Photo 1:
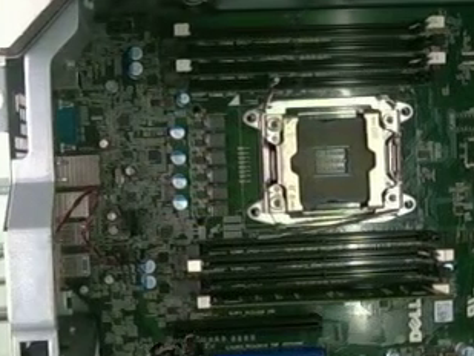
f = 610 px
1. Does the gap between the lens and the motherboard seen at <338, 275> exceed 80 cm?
no
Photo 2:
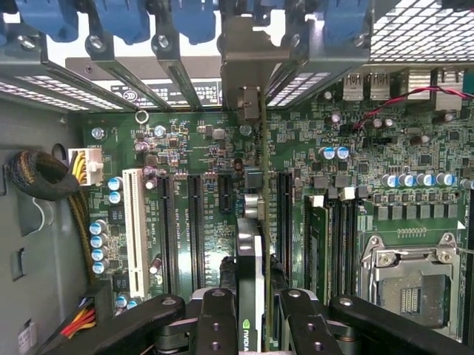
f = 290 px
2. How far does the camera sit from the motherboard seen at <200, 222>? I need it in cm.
20.5 cm
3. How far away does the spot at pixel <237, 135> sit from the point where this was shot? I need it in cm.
20.1 cm
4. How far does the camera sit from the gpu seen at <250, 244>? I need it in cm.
13.8 cm
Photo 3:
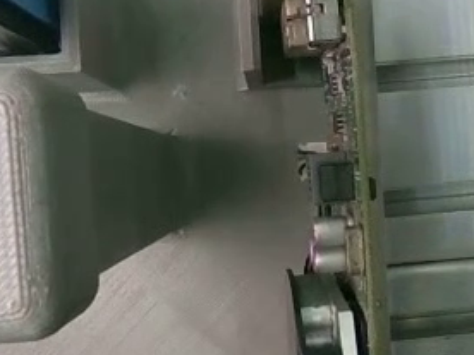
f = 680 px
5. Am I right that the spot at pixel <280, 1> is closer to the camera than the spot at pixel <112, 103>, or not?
yes
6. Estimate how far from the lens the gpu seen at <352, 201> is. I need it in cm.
13.1 cm
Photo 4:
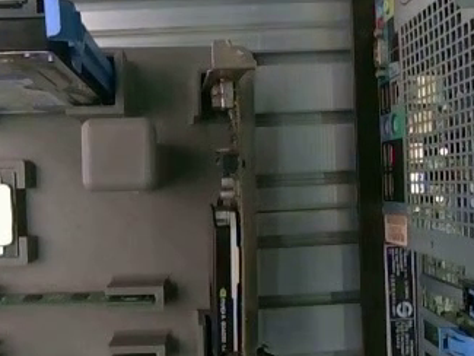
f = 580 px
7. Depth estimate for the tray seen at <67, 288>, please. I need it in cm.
36.2 cm
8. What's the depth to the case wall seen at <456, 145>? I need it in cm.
26.1 cm
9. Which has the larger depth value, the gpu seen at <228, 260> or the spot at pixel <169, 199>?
the spot at pixel <169, 199>
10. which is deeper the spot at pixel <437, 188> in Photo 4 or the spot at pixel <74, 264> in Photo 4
the spot at pixel <74, 264> in Photo 4
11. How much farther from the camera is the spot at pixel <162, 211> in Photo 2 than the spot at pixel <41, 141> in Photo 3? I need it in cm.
13.2 cm
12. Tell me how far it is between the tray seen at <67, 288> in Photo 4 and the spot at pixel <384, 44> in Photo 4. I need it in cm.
24.7 cm
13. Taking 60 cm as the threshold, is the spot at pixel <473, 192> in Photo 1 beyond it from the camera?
no
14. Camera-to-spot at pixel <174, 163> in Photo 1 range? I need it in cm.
35.5 cm
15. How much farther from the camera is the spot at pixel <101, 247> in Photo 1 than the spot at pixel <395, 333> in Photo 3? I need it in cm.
13.5 cm
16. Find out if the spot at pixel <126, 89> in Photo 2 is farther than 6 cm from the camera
yes
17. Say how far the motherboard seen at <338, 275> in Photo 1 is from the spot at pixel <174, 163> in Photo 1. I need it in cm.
11.9 cm
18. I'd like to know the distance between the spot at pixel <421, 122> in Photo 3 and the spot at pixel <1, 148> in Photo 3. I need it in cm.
16.4 cm
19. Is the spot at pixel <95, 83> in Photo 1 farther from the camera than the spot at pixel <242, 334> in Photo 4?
yes
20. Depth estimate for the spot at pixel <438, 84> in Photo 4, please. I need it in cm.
27.8 cm
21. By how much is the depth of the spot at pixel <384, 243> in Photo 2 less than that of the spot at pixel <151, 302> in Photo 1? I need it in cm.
14.5 cm
